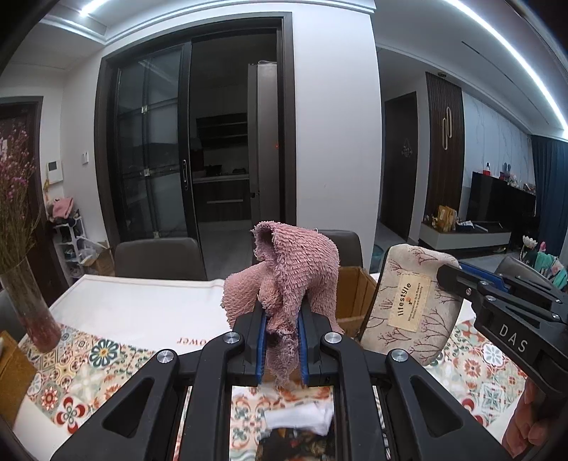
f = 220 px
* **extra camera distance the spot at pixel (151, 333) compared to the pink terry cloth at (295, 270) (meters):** 0.32
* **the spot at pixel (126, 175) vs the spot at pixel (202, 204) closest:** spot at pixel (126, 175)
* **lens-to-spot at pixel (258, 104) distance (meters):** 1.32
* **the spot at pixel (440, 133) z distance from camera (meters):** 1.82
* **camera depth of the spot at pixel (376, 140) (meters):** 1.24
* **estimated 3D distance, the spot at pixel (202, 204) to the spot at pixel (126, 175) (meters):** 1.92
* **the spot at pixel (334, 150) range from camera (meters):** 1.27
